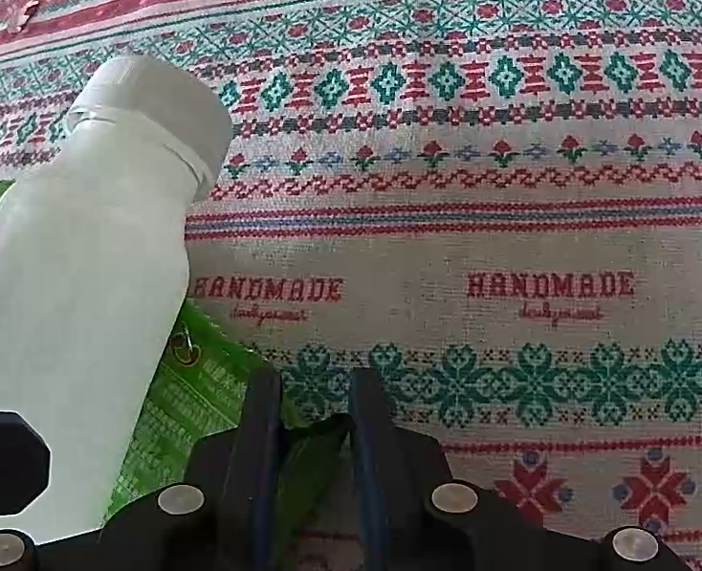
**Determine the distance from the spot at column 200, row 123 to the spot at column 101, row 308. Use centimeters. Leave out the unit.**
4.7

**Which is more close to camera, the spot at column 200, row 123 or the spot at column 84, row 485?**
spot at column 84, row 485

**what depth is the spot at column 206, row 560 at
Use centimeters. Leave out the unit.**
7.2

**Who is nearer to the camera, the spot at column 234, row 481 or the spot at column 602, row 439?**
spot at column 234, row 481

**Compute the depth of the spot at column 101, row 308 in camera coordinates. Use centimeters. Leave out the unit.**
10.9

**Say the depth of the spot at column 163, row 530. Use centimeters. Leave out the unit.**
7.2

